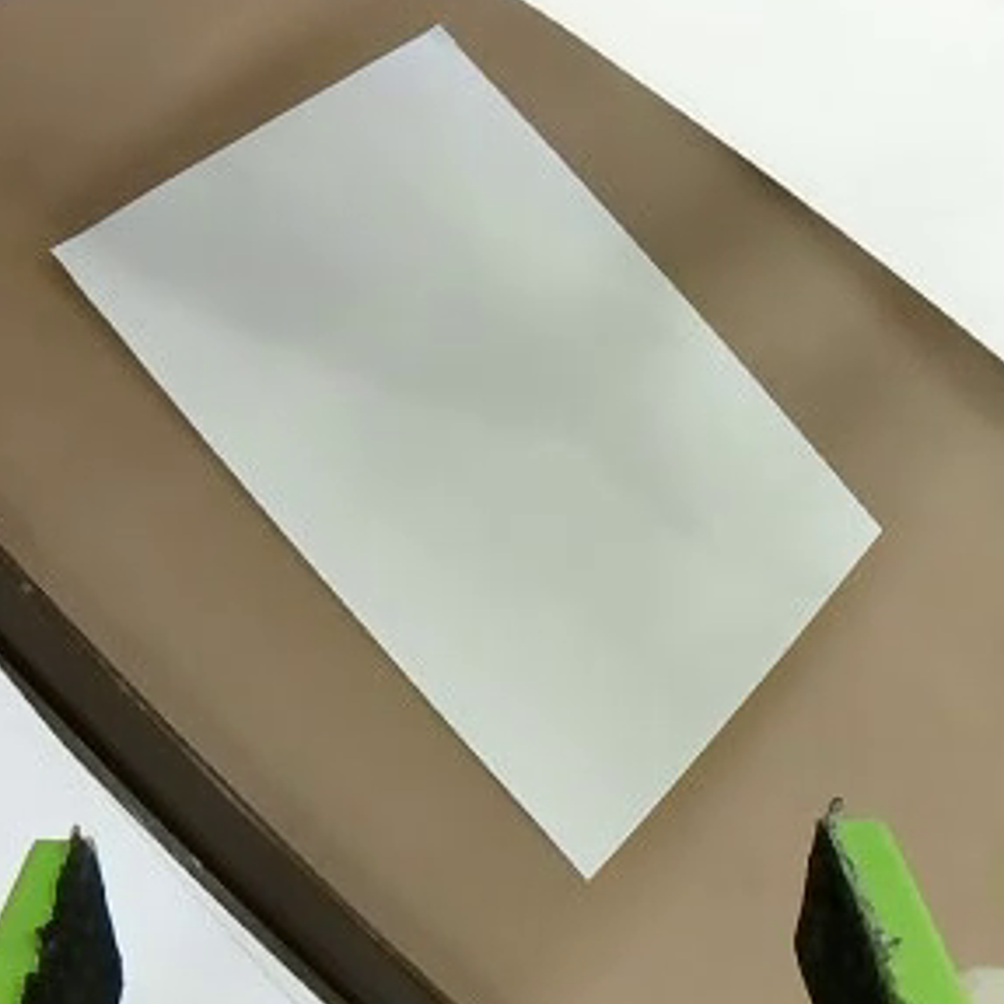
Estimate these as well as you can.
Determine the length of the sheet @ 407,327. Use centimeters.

29.4

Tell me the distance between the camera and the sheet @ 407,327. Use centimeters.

48.1

